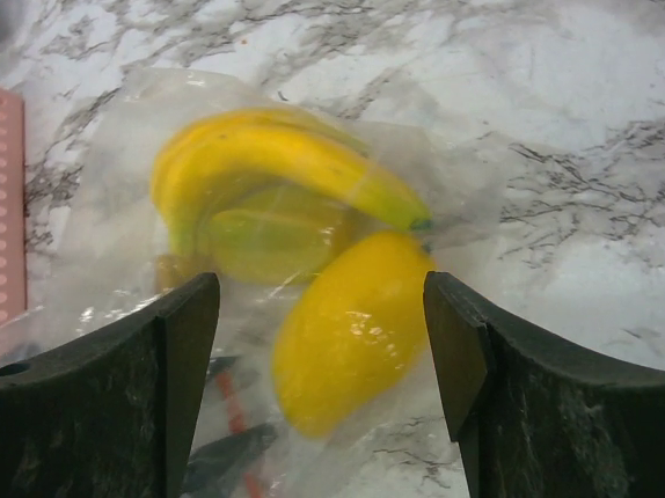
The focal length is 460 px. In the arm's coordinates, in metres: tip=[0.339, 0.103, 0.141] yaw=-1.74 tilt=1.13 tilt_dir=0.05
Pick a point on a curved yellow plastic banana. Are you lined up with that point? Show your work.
Curved yellow plastic banana: pixel (301, 158)
Going straight down, the gripper lands at: (389, 291)
Error right in the picture ~ -0.039 m
Error up in the picture ~ 0.065 m
Picture right, in the arm's axes = (cos(yaw), sin(yaw)) = (cos(-1.74), sin(-1.74)) = (-0.168, -0.986)
Picture up, in the arm's axes = (-sin(yaw), cos(yaw)) = (0.986, -0.168)
Move = error right * picture right + error up * picture up = -0.039 * (-0.168, -0.986) + 0.065 * (0.986, -0.168) = (0.071, 0.028) m
New position = tip + move = (0.339, 0.103) + (0.071, 0.028) = (0.410, 0.131) m
Distance to move = sqrt(0.071**2 + 0.028**2) = 0.076 m
Lined up (within 0.02 m)? 0.076 >= 0.02, so no
